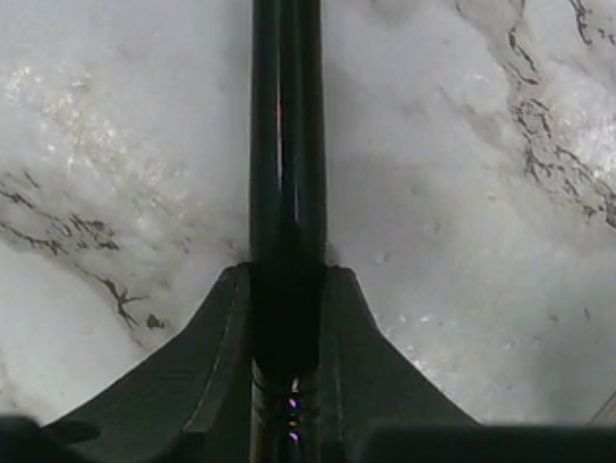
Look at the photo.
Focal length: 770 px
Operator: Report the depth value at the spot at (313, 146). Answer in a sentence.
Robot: It's about 13.3 centimetres away.
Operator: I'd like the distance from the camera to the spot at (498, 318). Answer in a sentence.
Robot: It's 15.6 centimetres away.
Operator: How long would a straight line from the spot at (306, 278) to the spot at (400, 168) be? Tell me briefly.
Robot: Somewhere around 2.9 centimetres.
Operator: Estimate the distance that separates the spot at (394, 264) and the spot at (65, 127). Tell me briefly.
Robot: About 6.8 centimetres, straight-line.
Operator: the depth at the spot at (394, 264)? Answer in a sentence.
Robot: Its depth is about 15.2 centimetres.
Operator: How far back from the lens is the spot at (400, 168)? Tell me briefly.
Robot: About 14.6 centimetres from the camera.
